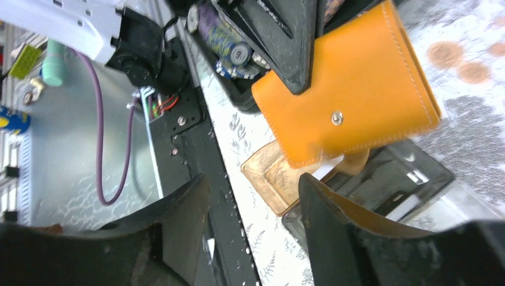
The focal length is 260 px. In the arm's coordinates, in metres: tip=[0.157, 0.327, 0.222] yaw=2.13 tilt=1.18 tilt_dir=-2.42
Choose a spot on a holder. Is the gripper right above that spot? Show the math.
Holder: pixel (352, 107)
Where the gripper would land: (316, 200)
Error right in the image ≈ 0.058 m
Error up in the image ≈ 0.044 m
Image right, in the arm's axes = (cos(yaw), sin(yaw)) = (cos(2.13), sin(2.13)) = (-0.531, 0.848)
Image up, in the arm's axes = (-sin(yaw), cos(yaw)) = (-0.848, -0.531)
Move = error right × image right + error up × image up = 0.058 × (-0.531, 0.848) + 0.044 × (-0.848, -0.531) = (-0.068, 0.026) m
New position = tip + move = (0.157, 0.327) + (-0.068, 0.026) = (0.089, 0.353) m
Length of the move = √((-0.068)² + 0.026²) = 0.073 m
Lined up (within 0.02 m)? 0.073 ≥ 0.02, so no
